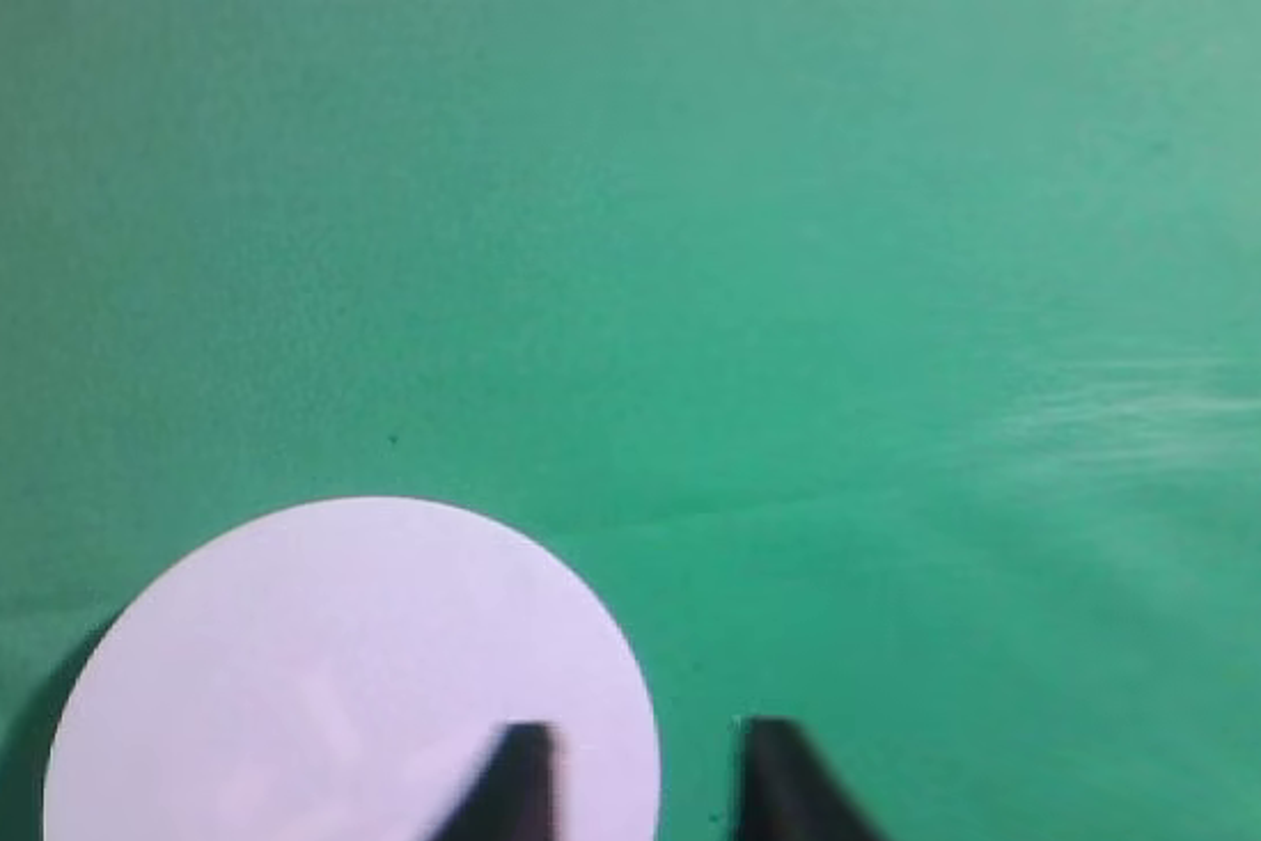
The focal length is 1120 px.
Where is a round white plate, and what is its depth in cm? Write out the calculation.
Pixel: (276, 727)
Edges: (43, 799), (654, 732)
Span in the image = sqrt((654 - 43)**2 + (799 - 732)**2) = 615 px
True span ~ 11.9 cm
Depth = focal length * true span / span in the image = 1120 * 11.9 / 615 = 21.7 cm
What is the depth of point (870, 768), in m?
0.246
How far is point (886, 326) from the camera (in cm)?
25.1
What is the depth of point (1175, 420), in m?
0.256
